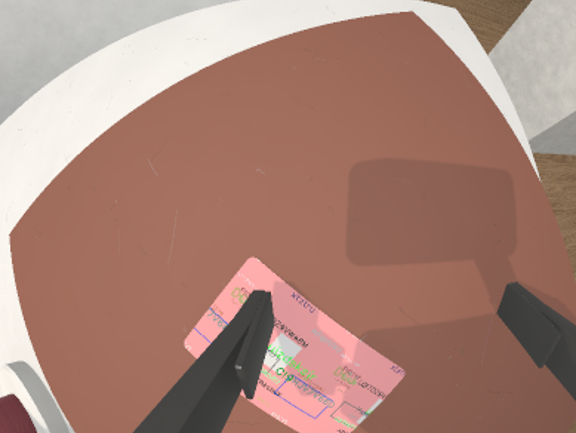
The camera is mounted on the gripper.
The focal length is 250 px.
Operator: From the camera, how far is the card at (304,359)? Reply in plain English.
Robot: I'd estimate 3.7 inches.
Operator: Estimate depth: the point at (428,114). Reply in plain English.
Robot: Approximately 4.3 inches.
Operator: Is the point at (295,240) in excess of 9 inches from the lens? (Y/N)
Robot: N
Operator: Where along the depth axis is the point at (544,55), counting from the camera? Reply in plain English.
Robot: It's 19.3 inches away.
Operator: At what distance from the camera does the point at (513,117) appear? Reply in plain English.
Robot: The point at (513,117) sits about 4.3 inches away.
